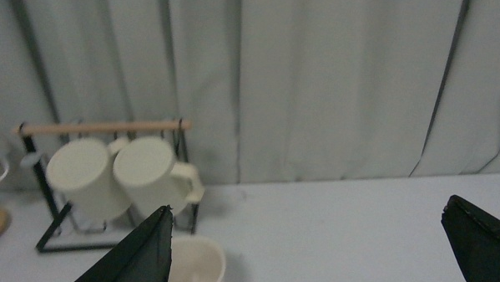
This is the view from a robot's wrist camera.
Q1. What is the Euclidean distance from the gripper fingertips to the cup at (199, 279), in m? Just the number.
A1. 0.398

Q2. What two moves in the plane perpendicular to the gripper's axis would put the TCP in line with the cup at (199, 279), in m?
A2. 0.099 to the left / 0.322 down

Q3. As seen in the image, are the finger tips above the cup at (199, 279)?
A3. yes

